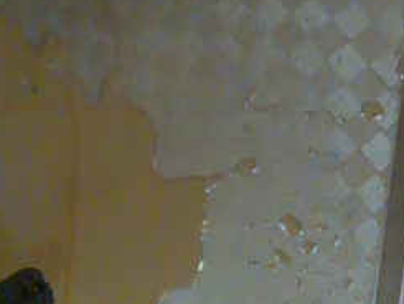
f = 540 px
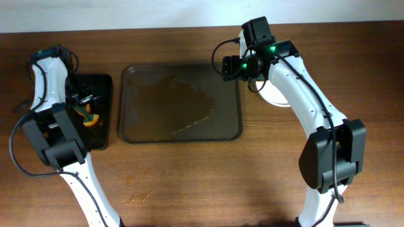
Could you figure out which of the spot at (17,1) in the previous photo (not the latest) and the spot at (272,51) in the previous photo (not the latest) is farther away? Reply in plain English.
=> Of the two, the spot at (17,1) in the previous photo (not the latest) and the spot at (272,51) in the previous photo (not the latest), the farther is the spot at (17,1) in the previous photo (not the latest).
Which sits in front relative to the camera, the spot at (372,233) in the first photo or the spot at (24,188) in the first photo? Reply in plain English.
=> Checking the spot at (372,233) in the first photo against the spot at (24,188) in the first photo, the one with less depth is the spot at (372,233) in the first photo.
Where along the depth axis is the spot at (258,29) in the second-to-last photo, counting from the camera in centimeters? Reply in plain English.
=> The spot at (258,29) in the second-to-last photo lies at roughly 23.1 cm from the camera.
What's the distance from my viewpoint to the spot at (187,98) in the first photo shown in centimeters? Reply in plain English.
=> The camera is separated from the spot at (187,98) in the first photo shown by 24.7 cm.
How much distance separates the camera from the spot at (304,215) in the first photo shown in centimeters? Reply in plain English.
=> From the lens, the spot at (304,215) in the first photo shown is about 23.3 cm away.
